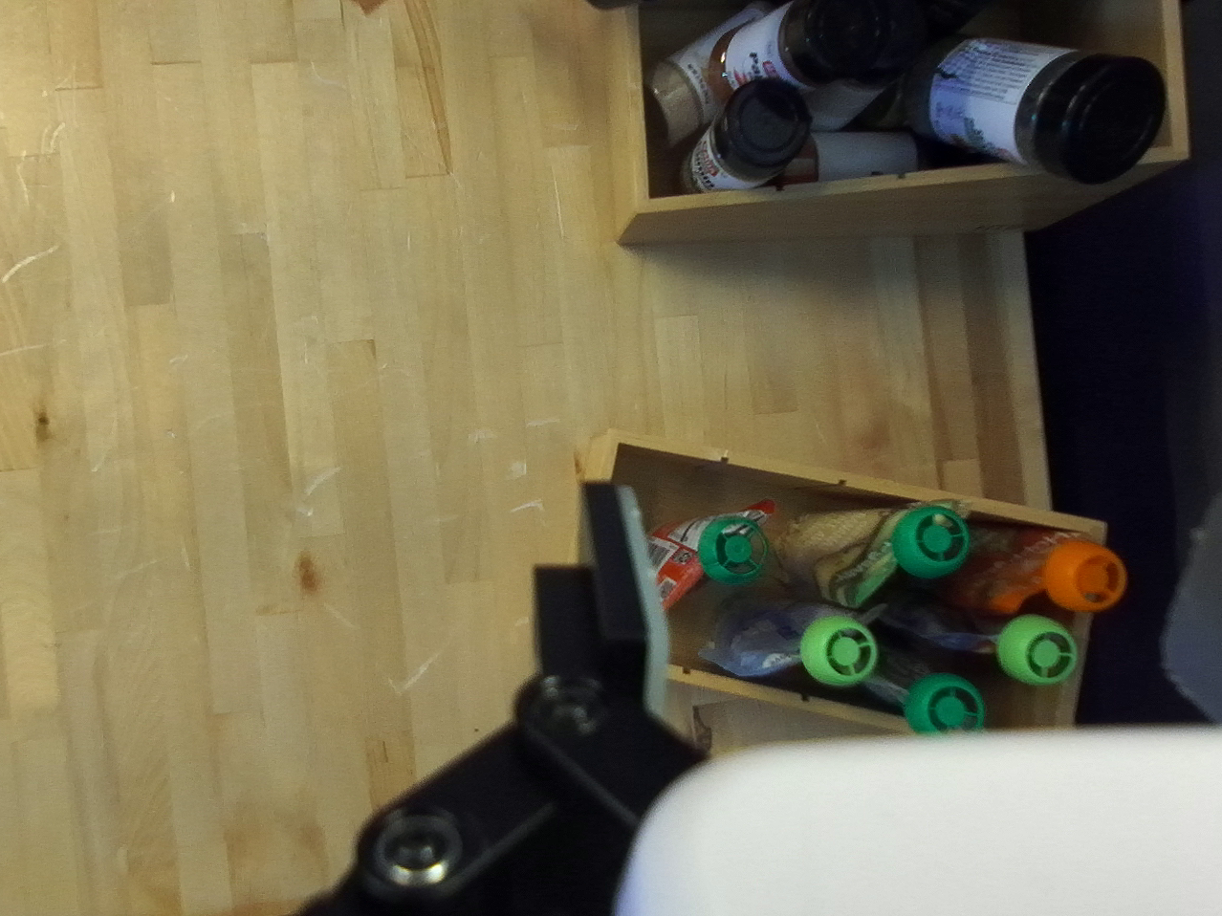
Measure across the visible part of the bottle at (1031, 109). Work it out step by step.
Actual size: about 12.9 cm
Edges: (904, 93), (1160, 126)
Size in pixels = sqrt((1160 - 904)^2 + (126 - 93)^2) = 258 px
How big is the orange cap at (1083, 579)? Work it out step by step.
Actual size: about 3.2 cm
Edges: (1073, 610), (1095, 543)
Size in pixels = sqrt((1095 - 1073)^2 + (610 - 543)^2) = 71 px
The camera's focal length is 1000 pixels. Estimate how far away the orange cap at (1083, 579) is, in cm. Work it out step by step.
Depth = focal length * actual size / size in pixels = 1000 * 3.2 / 71 = 45.1 cm
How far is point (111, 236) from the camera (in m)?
0.58
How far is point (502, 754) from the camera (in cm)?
11.5
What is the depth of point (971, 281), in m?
0.63
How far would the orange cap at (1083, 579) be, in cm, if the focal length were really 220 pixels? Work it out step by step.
Depth = focal length * actual size / size in pixels = 220 * 3.2 / 71 = 9.9 cm
